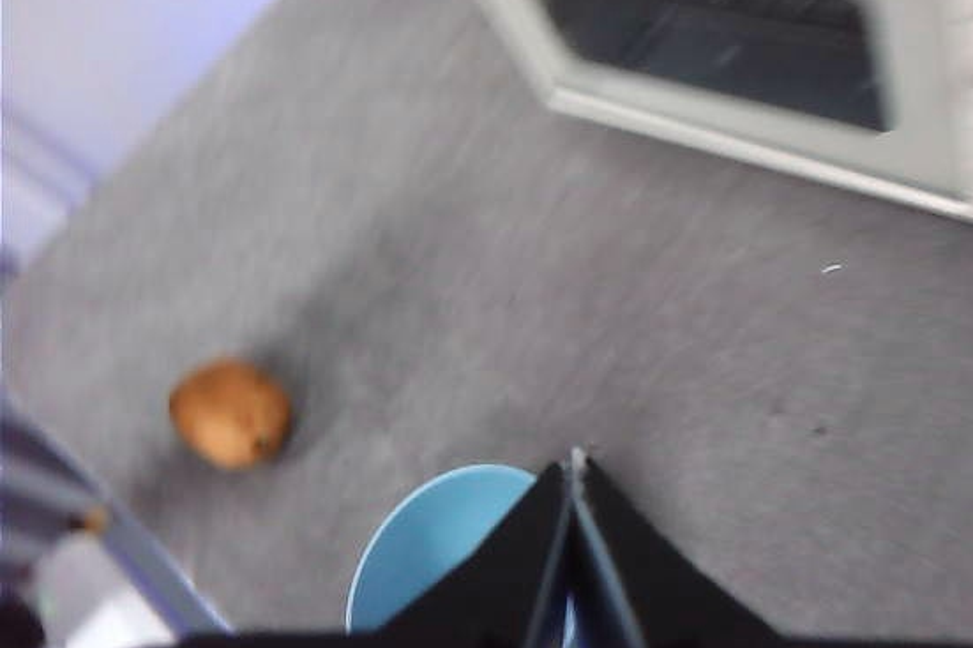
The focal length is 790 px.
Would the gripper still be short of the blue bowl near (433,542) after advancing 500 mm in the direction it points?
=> nope
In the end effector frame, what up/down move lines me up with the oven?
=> 59 mm up
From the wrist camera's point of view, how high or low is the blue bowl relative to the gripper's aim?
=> 177 mm down
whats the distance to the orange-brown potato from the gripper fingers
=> 415 mm
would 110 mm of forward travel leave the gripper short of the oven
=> yep
